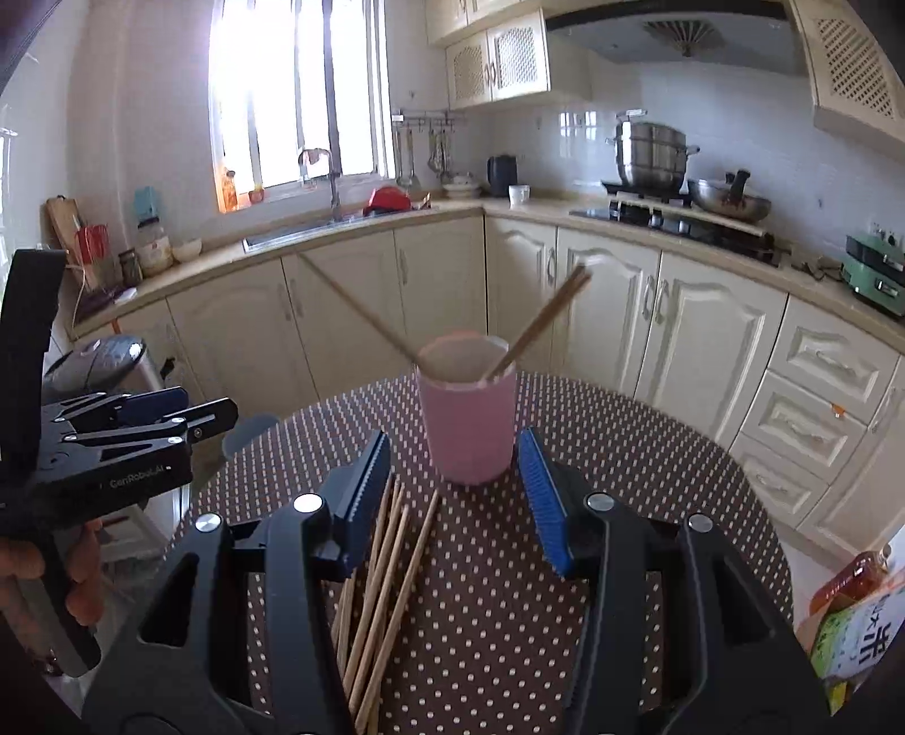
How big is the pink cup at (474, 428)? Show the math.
Real size: about 13.6 cm
Edges: (459, 333), (483, 482)
Apparent size = sqrt((483 - 459)^2 + (482 - 333)^2) = 151 px
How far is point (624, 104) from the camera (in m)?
1.17
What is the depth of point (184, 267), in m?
1.02
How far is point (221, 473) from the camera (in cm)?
30.3
